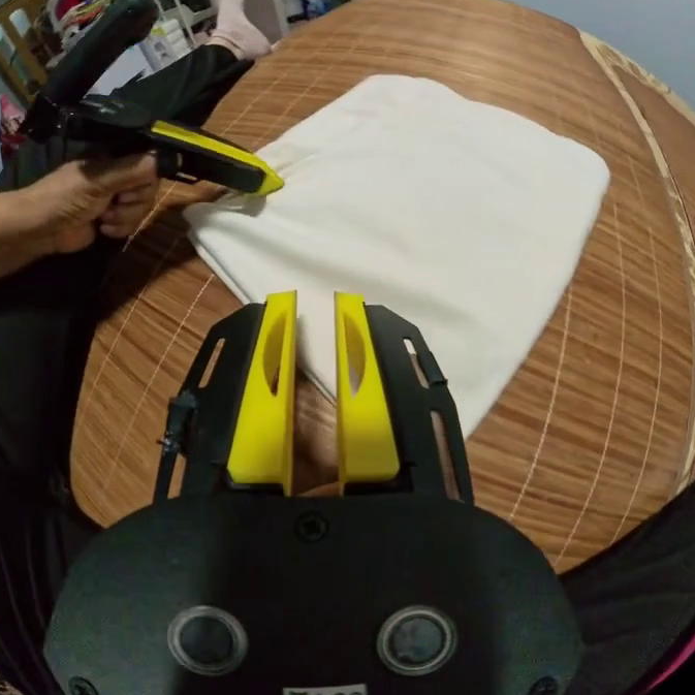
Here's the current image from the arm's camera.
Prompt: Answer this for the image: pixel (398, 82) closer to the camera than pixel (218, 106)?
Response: Yes.

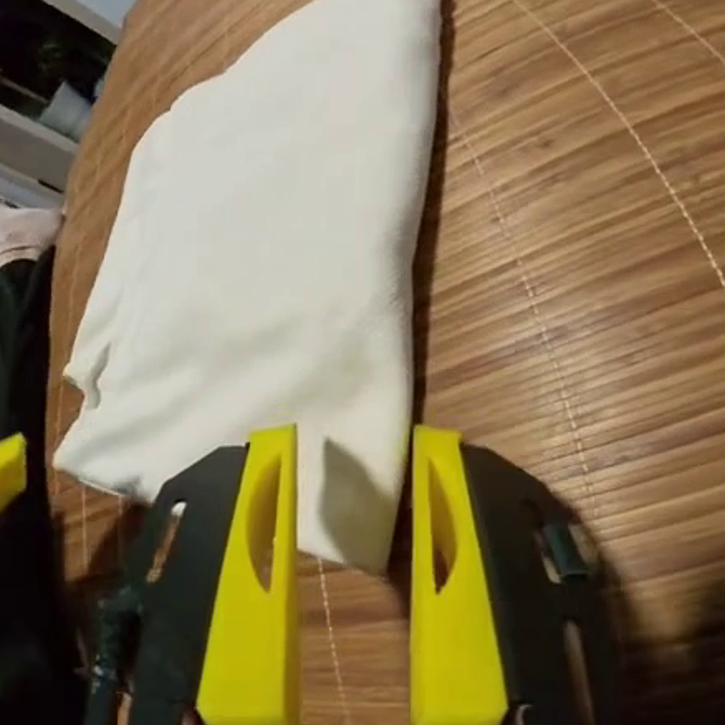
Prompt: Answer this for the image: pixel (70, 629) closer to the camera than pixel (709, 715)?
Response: No.

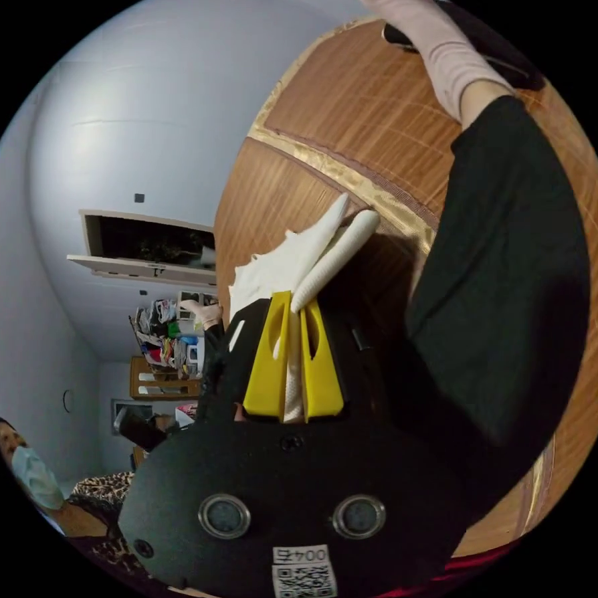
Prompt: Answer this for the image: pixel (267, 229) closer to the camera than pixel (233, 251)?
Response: Yes.

